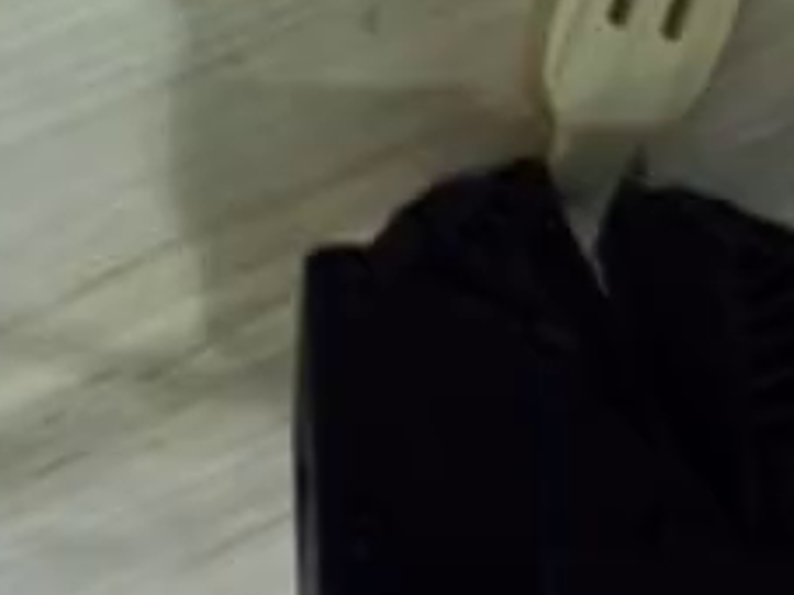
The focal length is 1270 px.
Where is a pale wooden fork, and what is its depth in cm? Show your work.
Location: (641, 15)
Endpoints: (548, 17), (709, 76)
Span in the image = √((709 − 548)² + (76 − 17)²) = 171 px
Real span ≈ 2.7 cm
Distance from the camera = focal length × real span ÷ span in the image = 1270 × 2.7 ÷ 171 = 20.1 cm
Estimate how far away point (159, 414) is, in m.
0.227
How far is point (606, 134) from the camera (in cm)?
20.4
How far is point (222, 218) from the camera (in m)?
0.210
